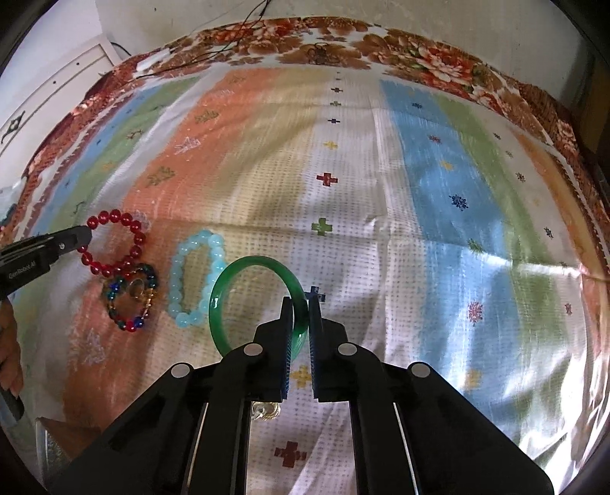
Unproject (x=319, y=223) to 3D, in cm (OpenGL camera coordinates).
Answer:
(1.3, 2.1, -19.1)

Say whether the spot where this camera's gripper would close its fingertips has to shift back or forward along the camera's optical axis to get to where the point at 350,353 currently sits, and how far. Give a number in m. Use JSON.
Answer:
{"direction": "back", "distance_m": 0.053}

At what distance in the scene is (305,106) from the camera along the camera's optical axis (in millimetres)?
294

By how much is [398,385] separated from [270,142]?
0.261 metres

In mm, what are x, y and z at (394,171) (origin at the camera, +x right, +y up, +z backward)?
(95, 82, -224)

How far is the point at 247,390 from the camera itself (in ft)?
0.198

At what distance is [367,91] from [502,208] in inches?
11.36

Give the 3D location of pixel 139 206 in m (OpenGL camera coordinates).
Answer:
(-0.183, 0.048, -0.210)

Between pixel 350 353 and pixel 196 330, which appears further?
pixel 196 330

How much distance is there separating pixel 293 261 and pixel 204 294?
74 mm

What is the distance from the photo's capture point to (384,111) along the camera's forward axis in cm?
29.4

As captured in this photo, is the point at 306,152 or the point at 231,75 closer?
the point at 306,152

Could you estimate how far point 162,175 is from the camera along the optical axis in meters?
0.233

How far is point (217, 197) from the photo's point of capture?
210mm

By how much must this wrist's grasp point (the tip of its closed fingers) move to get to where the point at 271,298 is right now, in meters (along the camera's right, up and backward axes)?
(-0.025, 0.001, -0.035)

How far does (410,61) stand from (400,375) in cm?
71.5

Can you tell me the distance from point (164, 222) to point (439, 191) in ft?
0.915

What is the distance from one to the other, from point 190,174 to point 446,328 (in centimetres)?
28.6

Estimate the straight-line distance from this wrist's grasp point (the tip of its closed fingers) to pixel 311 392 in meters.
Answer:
0.056

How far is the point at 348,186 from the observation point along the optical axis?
21.2 cm

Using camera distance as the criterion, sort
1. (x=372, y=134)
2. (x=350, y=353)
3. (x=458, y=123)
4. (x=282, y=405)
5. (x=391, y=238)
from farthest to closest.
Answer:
(x=458, y=123), (x=372, y=134), (x=391, y=238), (x=282, y=405), (x=350, y=353)

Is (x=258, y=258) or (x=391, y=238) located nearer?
(x=258, y=258)

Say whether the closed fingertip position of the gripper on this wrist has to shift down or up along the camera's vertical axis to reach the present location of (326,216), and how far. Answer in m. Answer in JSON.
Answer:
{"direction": "up", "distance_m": 0.064}

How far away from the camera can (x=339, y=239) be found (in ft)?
0.603

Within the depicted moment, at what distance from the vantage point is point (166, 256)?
183 mm

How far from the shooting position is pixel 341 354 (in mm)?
76

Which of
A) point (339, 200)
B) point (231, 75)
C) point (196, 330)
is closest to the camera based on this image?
point (196, 330)
